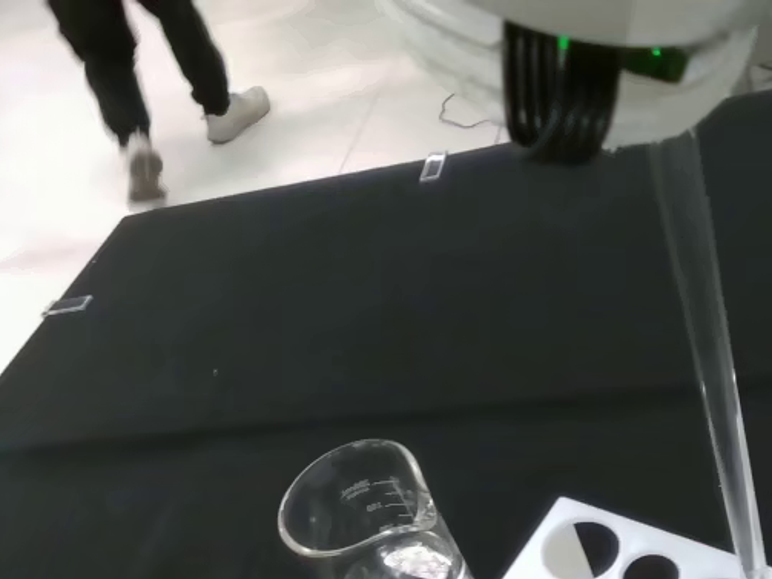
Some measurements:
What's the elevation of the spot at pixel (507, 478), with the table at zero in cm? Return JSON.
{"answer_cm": 0.0}

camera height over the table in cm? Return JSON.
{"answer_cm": 38.2}

